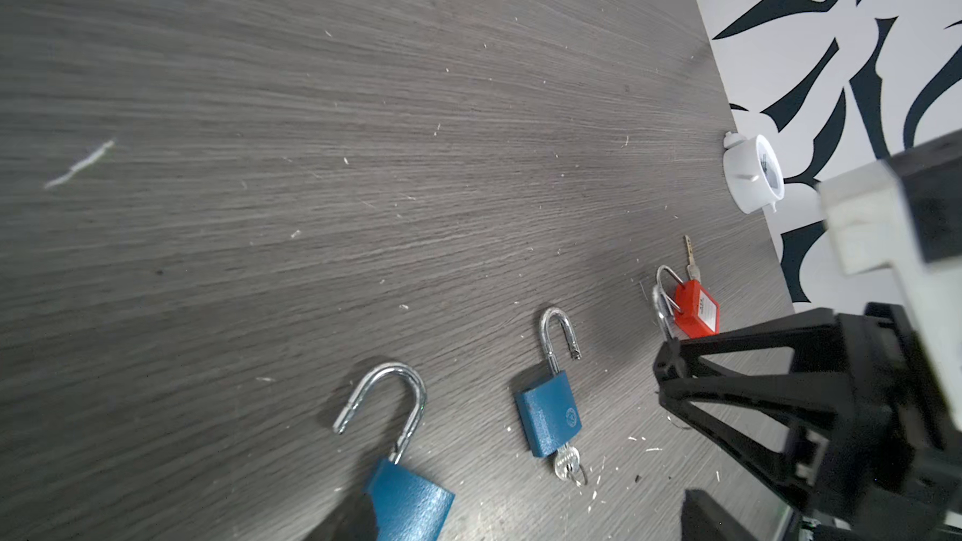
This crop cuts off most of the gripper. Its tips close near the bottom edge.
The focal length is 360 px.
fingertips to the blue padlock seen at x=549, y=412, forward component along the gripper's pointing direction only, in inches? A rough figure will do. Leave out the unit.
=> 4
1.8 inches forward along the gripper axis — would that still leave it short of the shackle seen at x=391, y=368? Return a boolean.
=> true
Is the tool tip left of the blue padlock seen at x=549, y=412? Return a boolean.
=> true
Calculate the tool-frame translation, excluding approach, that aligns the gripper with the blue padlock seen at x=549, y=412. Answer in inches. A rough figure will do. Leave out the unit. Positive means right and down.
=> (1, 2)
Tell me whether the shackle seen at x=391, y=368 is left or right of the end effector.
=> left
